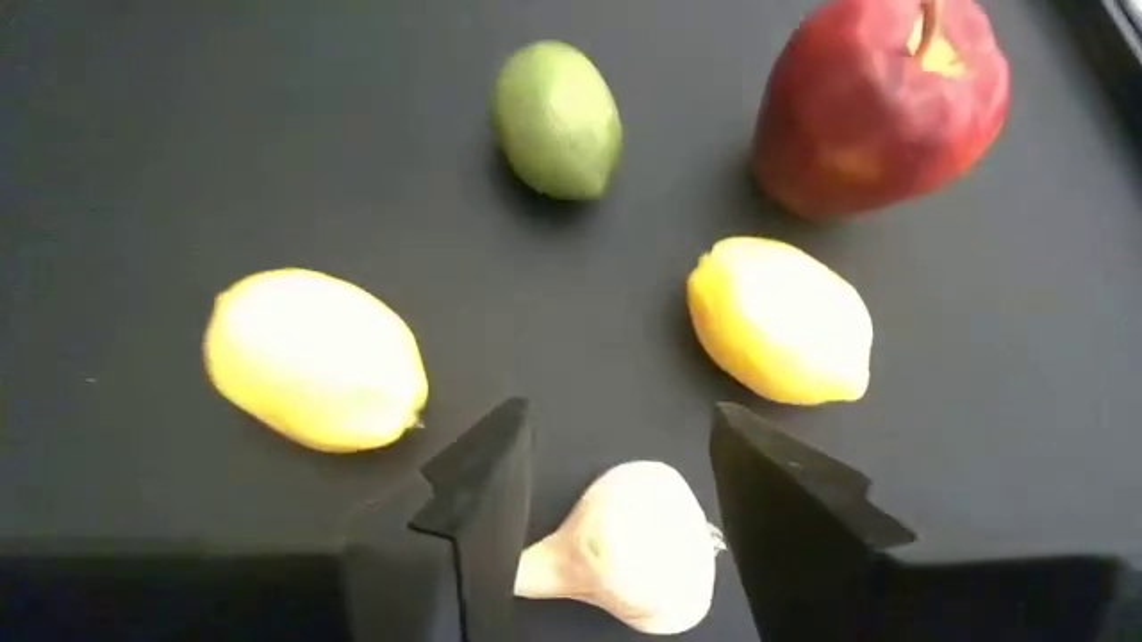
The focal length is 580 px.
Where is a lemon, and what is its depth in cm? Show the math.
Position in the image: (782, 321)
Edge pixels: (696, 266), (868, 381)
Size in pixels = sqrt((868 - 696)**2 + (381 - 266)**2) = 207 px
Physical size ~ 6.8 cm
Depth = focal length * physical size / size in pixels = 580 * 6.8 / 207 = 19.1 cm
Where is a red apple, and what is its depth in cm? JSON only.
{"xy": [878, 104], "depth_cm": 18.2}
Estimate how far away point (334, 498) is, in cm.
18.8
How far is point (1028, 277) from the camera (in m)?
0.255
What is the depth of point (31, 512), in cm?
17.6
